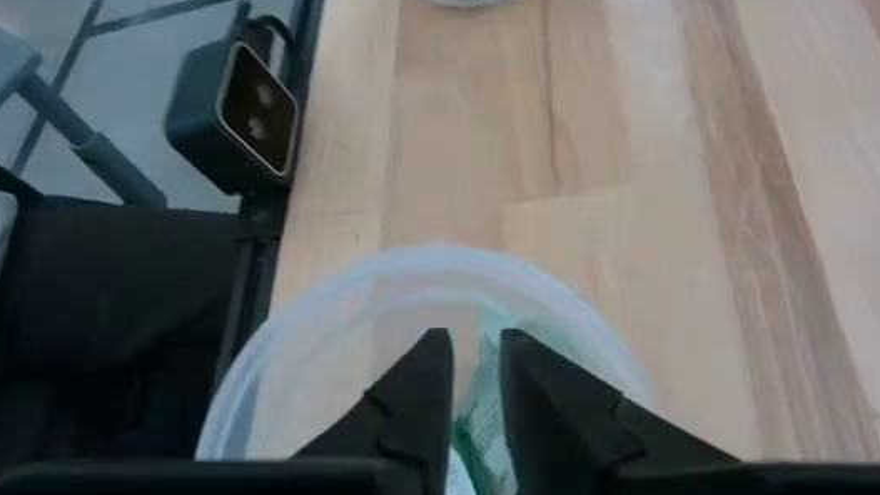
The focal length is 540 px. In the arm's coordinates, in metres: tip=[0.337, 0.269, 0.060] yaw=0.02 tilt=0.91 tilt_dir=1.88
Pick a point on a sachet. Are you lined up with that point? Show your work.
Sachet: at (478, 464)
Where the gripper would land if it went straight down: (530, 418)
Error right in the picture ≈ -0.012 m
Error up in the picture ≈ -0.014 m
Picture right, in the arm's axes = (cos(yaw), sin(yaw)) = (cos(0.02), sin(0.02)) = (1.000, 0.020)
Picture up, in the arm's axes = (-sin(yaw), cos(yaw)) = (-0.020, 1.000)
Move = error right × picture right + error up × picture up = -0.012 × (1.000, 0.020) + (-0.014) × (-0.020, 1.000) = (-0.012, -0.014) m
Goal = tip + move = (0.337, 0.269) + (-0.012, -0.014) = (0.325, 0.255) m
Distance to move = √((-0.012)² + (-0.014)²) = 0.018 m
Lined up (within 0.02 m)? 0.018 < 0.02, so yes
